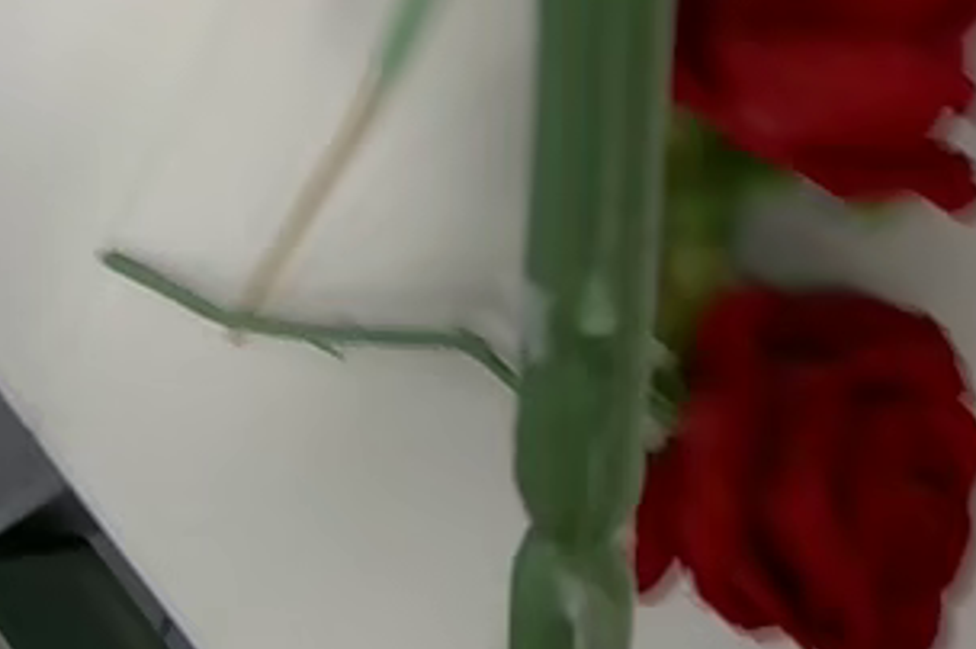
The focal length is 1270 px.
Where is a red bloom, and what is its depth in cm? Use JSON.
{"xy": [833, 477], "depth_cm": 25.2}
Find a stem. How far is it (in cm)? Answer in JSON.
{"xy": [335, 342], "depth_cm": 40.2}
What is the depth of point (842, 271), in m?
0.311
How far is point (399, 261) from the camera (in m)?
0.386
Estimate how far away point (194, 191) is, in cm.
43.2
